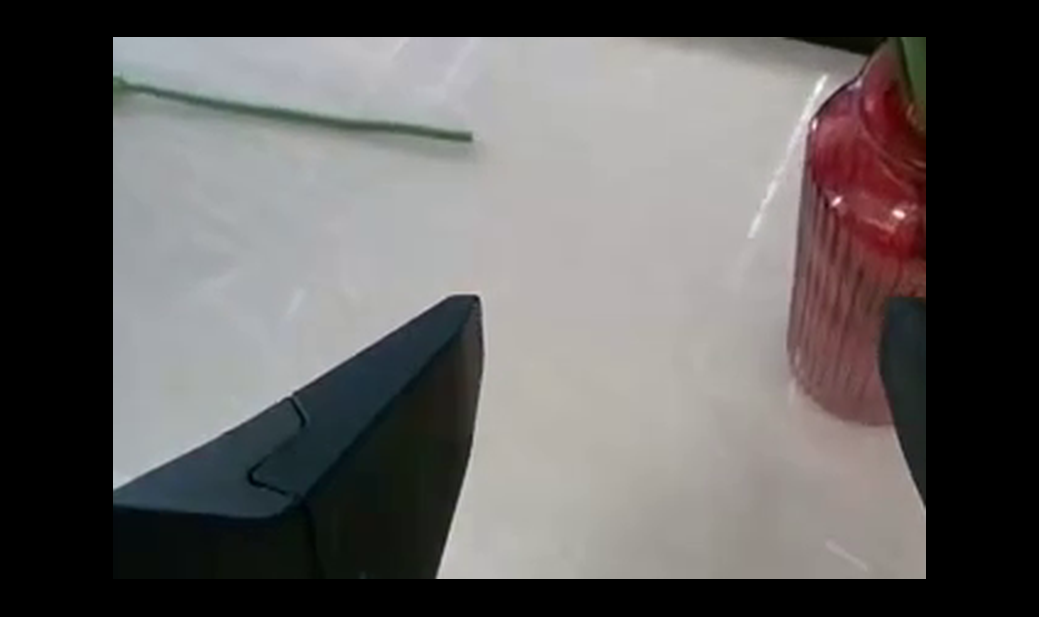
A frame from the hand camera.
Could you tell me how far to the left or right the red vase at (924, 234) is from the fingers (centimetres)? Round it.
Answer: 5 to the right
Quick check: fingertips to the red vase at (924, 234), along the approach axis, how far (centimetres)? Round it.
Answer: 4
